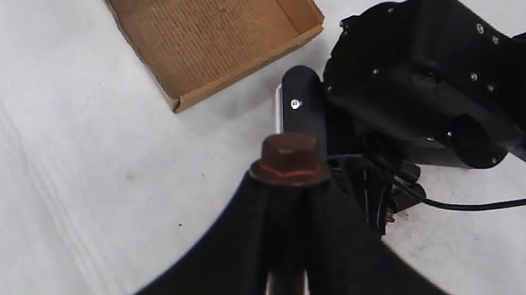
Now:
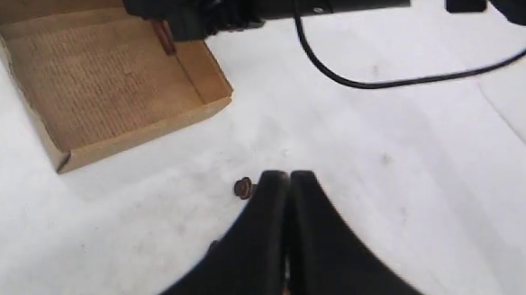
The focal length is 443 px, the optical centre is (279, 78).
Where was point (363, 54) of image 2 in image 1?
out of view
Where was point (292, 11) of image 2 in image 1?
moved
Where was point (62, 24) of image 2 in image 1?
out of view
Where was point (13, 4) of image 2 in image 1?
out of view
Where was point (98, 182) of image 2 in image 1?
[208, 117]
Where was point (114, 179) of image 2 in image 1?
[222, 114]
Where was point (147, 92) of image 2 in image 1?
[242, 26]
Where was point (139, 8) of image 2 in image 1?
moved
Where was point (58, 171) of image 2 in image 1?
[174, 111]
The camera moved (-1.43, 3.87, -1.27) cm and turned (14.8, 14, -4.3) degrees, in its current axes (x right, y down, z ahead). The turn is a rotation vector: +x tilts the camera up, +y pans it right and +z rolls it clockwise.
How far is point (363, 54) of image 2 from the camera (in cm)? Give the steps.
Same point in image 1: out of view, so can't triangulate
Depth by eye ≈ 65.3 cm
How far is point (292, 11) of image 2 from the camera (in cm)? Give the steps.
Same point in image 1: it moved, so can't triangulate
Depth by eye ≈ 27.5 cm
